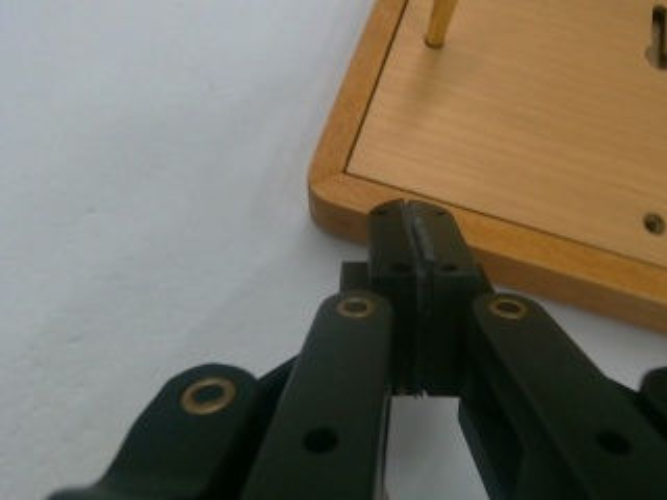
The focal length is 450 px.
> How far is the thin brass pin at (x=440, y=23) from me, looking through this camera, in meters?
0.125 meters
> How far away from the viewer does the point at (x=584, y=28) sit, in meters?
0.143 meters
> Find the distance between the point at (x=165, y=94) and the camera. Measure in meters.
0.145 meters
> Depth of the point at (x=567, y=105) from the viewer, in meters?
0.128 meters
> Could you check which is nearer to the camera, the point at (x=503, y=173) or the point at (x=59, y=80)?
The point at (x=503, y=173)
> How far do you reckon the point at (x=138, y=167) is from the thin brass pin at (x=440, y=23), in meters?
0.095 meters
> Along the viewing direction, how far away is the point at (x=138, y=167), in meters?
0.135 meters
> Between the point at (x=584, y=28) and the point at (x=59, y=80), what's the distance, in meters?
0.169 meters
